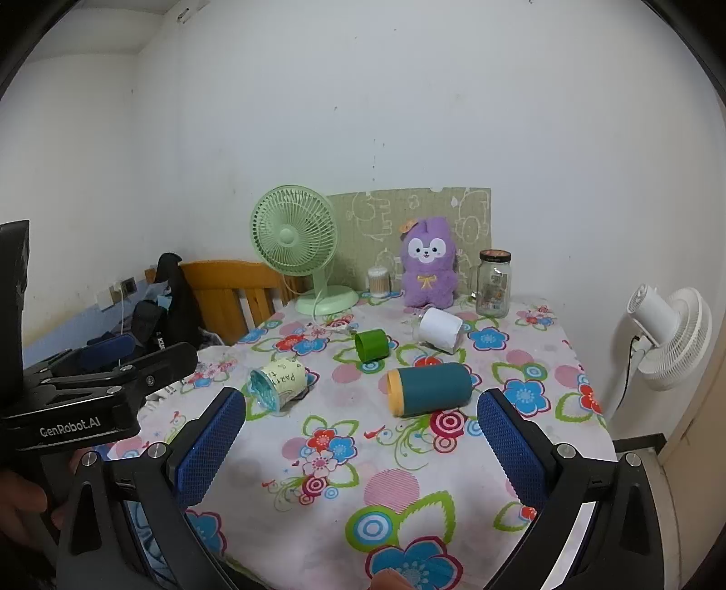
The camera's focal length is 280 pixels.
Prompt: Can you tell if the green fan is more than 450 millimeters away from the camera? Yes or no?
Response: Yes.

Prompt: Estimate the distance from the camera to the surface at column 374, row 253. No need to be exact.
Response: 764 millimeters.

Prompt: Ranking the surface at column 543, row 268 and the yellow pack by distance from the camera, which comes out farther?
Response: I don't see the yellow pack anywhere in the frame.

Prompt: camera distance: the surface at column 420, row 382 less than the surface at column 426, row 460? Yes or no?
Response: No.

Prompt: Camera-to-pale yellow cup range? No need to be exact.
Response: 363 millimeters.

Prompt: Checking: how far is the plush toy from my camera right now? No need to be exact.
Response: 628 millimeters.

